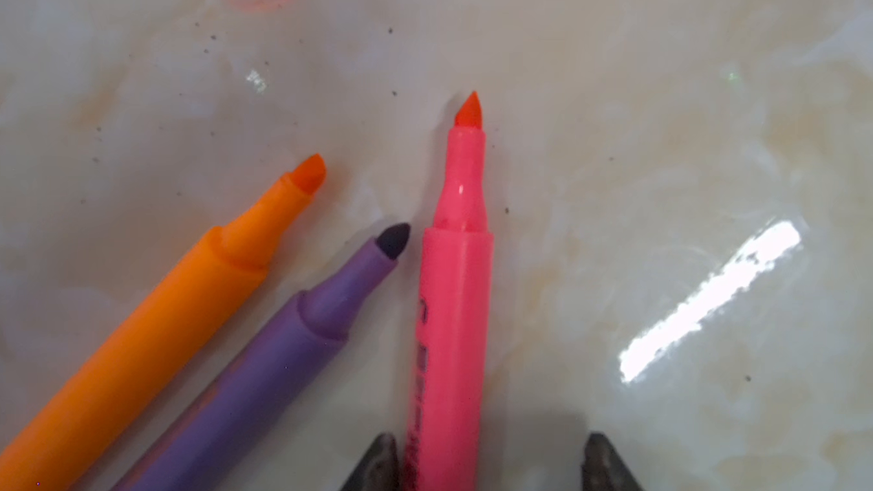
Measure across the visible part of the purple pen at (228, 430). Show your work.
True size ≈ 1.4 cm
Edge pixels: (196, 400), (248, 449)
Size in pixels = sqrt((248 - 196)^2 + (449 - 400)^2) = 71 px
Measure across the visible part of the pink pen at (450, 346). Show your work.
True size ≈ 1.4 cm
Edge pixels: (417, 344), (485, 349)
Size in pixels = sqrt((485 - 417)^2 + (349 - 344)^2) = 68 px
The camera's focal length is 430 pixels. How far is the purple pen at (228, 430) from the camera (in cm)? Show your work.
Distance from the camera = focal length * true size / size in pixels = 430 * 1.4 / 71 = 8.5 cm
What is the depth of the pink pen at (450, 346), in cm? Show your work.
Distance from the camera = focal length * true size / size in pixels = 430 * 1.4 / 68 = 8.9 cm
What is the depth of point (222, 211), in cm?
10.1
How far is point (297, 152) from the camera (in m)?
0.100
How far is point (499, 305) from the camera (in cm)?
9.8
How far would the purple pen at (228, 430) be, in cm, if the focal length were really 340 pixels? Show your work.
Distance from the camera = focal length * true size / size in pixels = 340 * 1.4 / 71 = 6.7 cm
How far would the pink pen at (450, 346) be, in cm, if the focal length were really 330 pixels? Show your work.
Distance from the camera = focal length * true size / size in pixels = 330 * 1.4 / 68 = 6.8 cm
